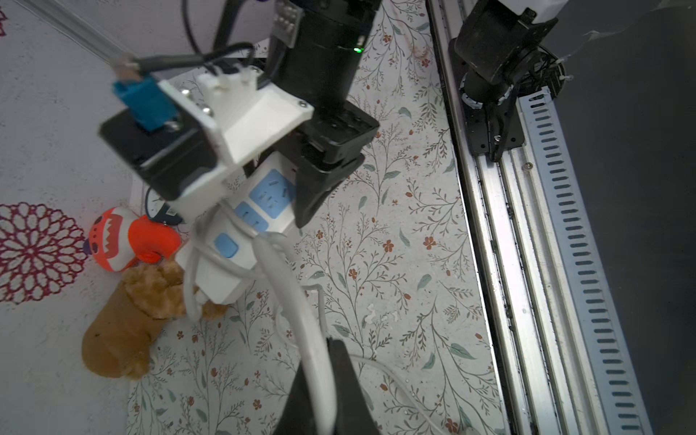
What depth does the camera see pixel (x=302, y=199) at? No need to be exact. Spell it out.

one hundred eighty-three millimetres

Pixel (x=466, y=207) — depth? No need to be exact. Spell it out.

three hundred ninety-one millimetres

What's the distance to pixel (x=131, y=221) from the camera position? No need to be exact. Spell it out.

five hundred twelve millimetres

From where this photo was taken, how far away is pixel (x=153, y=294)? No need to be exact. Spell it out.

four hundred thirty-one millimetres

